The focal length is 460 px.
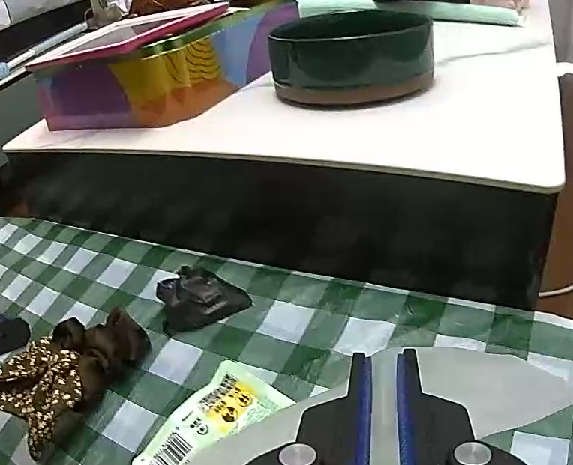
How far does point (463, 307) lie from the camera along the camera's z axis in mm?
285

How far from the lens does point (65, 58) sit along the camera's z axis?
0.391 meters

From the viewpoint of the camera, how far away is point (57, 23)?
4.732 ft

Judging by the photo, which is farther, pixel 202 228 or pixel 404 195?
pixel 202 228

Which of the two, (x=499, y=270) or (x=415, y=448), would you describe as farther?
(x=499, y=270)

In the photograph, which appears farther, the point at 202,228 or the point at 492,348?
the point at 202,228

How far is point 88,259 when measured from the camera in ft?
1.408

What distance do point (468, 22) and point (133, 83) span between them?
0.480m

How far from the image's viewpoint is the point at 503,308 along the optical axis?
0.906ft

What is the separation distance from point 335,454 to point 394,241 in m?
0.227

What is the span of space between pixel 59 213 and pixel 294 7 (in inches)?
14.08

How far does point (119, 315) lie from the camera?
310 millimetres

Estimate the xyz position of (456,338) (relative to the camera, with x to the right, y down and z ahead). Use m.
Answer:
(0.105, 0.067, 0.269)

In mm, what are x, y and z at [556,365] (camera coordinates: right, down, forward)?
(160, 81, 234)

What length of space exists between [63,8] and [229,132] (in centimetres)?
156.9

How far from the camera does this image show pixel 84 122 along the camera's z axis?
0.443 meters

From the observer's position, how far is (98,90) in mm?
404
